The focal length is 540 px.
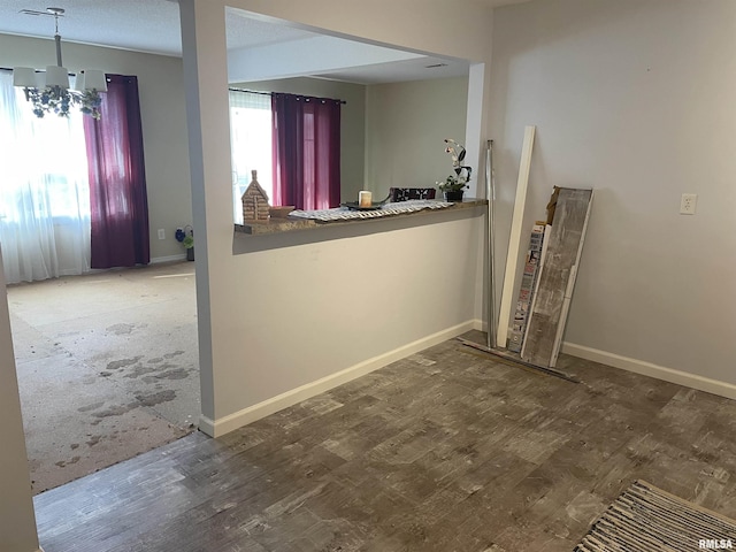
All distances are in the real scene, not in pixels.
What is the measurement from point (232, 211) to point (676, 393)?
273 centimetres

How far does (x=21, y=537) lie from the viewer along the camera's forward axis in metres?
1.71

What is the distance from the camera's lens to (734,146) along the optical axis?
292 cm

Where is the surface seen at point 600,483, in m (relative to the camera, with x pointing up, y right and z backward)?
(-0.89, 1.00, -2.30)

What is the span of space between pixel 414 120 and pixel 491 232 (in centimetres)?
386

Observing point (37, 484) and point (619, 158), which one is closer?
point (37, 484)

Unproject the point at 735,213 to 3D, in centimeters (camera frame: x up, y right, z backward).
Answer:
(35, 204, -297)

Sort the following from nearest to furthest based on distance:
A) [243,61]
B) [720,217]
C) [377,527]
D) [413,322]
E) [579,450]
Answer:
[377,527] < [579,450] < [720,217] < [413,322] < [243,61]

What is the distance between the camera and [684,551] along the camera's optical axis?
1.91m

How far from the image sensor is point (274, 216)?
2809mm

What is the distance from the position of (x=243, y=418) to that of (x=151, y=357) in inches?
49.0

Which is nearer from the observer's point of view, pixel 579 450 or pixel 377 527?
pixel 377 527

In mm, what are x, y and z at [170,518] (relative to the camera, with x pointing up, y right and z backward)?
(-926, -755, -2049)

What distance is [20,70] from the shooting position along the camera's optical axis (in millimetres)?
4297

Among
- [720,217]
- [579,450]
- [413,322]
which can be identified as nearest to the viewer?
[579,450]

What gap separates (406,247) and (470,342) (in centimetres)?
94

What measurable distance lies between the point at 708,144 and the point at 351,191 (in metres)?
5.52

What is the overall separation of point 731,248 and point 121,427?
3.43 m

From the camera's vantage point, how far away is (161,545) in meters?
1.90

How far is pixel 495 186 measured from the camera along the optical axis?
13.0ft

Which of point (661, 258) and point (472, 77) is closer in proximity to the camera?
point (661, 258)

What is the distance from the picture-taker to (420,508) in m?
2.12

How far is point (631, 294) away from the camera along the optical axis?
342 centimetres
